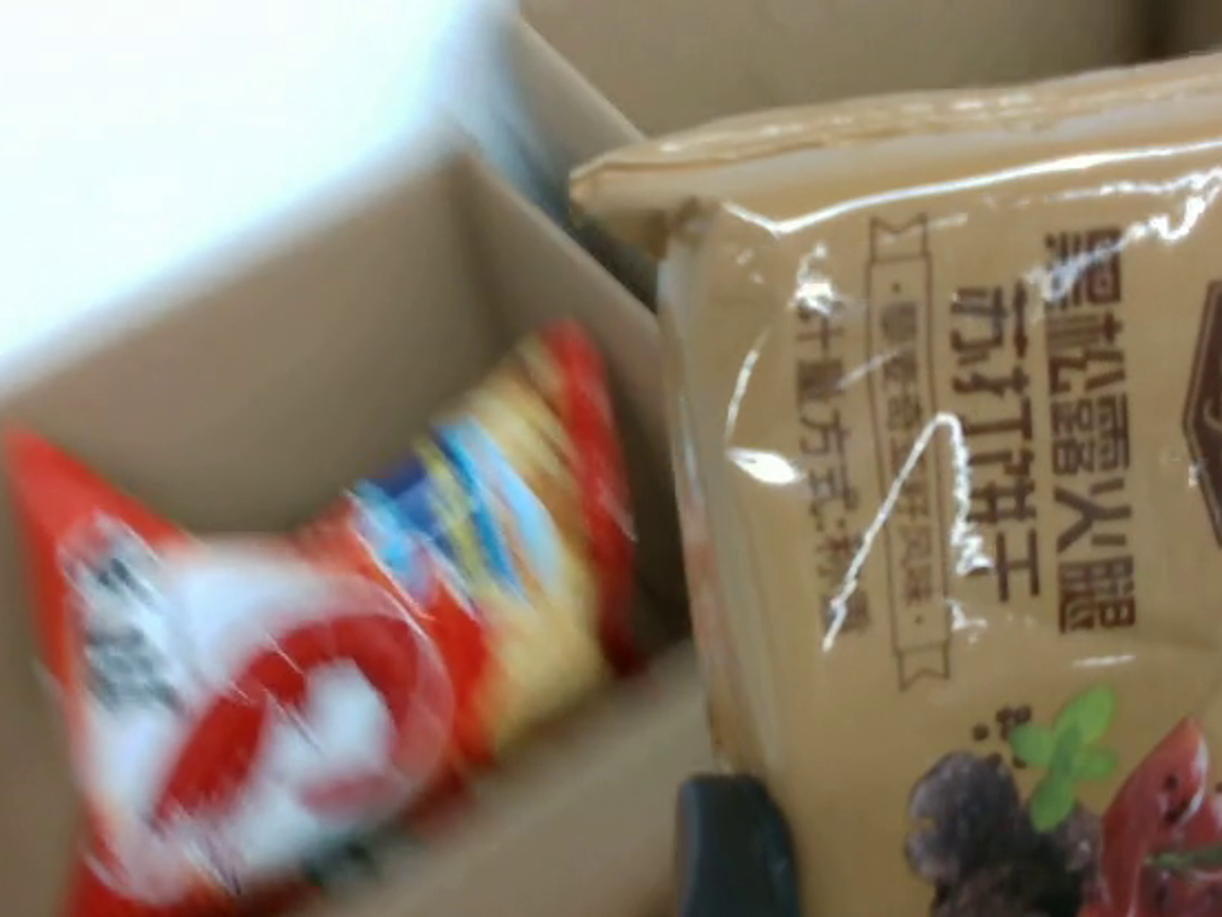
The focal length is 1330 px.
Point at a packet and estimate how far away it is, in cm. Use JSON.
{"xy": [275, 692], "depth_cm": 35.0}
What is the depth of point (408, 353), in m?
0.45
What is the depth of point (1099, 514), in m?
0.11
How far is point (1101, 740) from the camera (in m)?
0.11
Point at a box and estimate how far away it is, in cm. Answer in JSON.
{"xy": [235, 408], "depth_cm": 42.4}
